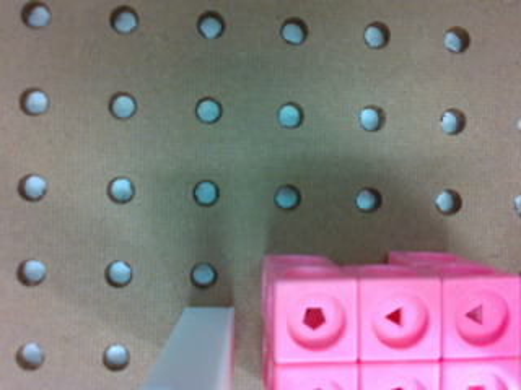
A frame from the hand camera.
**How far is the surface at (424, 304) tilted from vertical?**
76 degrees

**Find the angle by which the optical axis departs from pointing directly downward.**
4 degrees

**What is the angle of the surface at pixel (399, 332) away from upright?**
67 degrees

